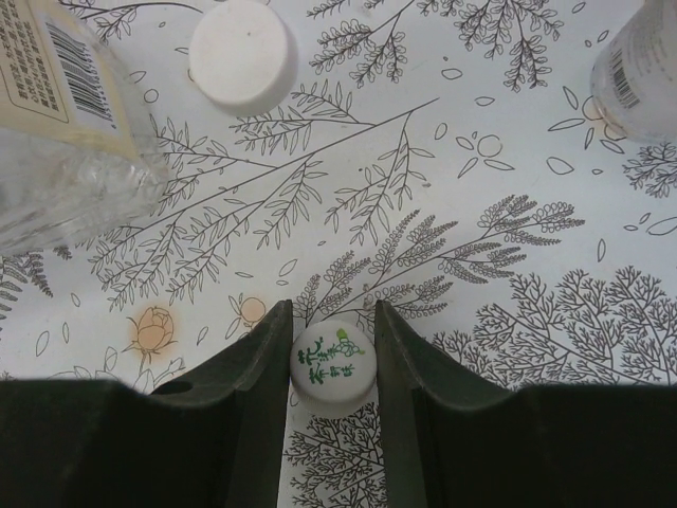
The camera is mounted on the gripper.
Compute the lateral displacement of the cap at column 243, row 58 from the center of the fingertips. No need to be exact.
Left 3cm
